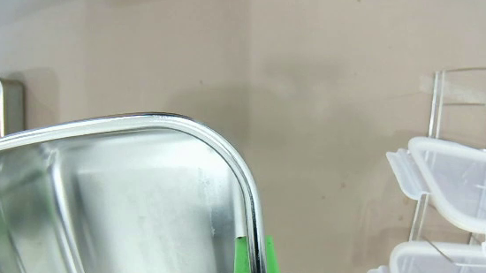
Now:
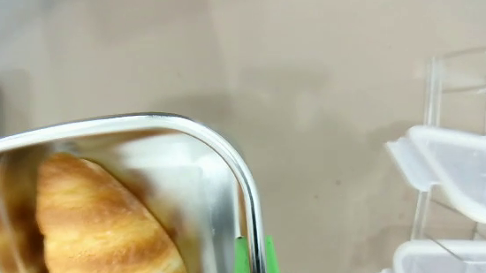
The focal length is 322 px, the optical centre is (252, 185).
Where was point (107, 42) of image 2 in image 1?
[133, 47]
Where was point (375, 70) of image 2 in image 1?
[382, 83]
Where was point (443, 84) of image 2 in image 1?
[444, 97]
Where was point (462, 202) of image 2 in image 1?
[448, 212]
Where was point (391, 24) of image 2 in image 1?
[399, 40]
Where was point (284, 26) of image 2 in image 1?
[300, 40]
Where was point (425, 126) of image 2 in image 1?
[425, 138]
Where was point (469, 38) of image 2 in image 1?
[473, 54]
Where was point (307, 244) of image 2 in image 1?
[312, 240]
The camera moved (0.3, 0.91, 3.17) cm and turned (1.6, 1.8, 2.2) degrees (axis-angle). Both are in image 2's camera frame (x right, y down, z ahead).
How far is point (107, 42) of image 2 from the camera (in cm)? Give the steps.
Same point in image 1: (133, 47)
Lens distortion: too large to triangulate
Depth by eye: about 30.0 cm
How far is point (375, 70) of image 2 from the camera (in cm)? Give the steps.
Same point in image 1: (382, 83)
Lens distortion: too large to triangulate
Depth by eye: about 29.4 cm
